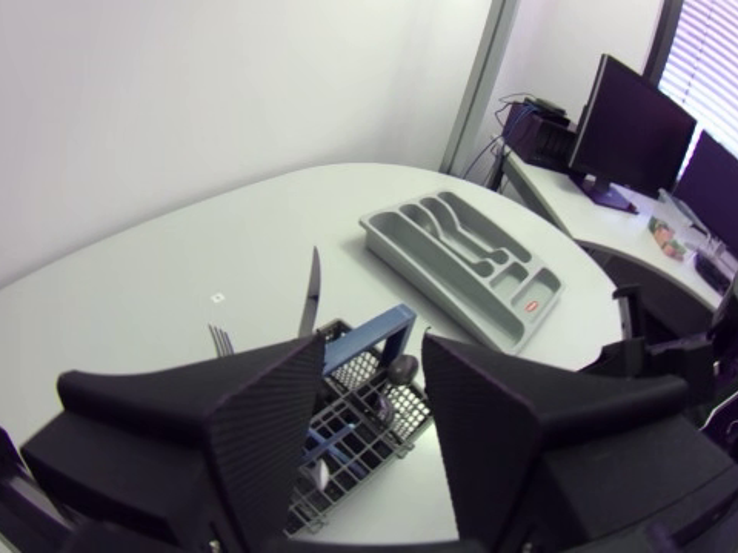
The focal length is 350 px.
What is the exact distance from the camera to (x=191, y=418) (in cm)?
4.1

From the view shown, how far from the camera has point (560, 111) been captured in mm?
1136

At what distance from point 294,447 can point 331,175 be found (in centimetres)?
81.8

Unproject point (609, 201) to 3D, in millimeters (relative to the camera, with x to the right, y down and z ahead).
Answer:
(990, -288, 1161)

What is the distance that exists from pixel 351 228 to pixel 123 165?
472 mm

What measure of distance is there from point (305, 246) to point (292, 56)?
1.384 ft

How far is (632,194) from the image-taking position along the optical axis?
4.488 ft

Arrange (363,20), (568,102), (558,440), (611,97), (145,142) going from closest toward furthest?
(558,440) < (145,142) < (363,20) < (611,97) < (568,102)

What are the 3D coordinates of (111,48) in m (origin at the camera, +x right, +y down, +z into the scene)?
(-0.413, -0.350, 0.347)

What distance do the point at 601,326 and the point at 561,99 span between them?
163.2cm

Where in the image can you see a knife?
(309, 292)

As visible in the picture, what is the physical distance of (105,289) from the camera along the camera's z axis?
1.478 feet

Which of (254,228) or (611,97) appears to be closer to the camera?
(254,228)

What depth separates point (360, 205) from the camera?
764mm

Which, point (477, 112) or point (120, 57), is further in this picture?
point (477, 112)

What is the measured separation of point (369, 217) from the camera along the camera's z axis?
0.632m

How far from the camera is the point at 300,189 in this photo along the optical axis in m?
0.769

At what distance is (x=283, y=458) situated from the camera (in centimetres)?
7.4

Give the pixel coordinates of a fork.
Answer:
[219,338]
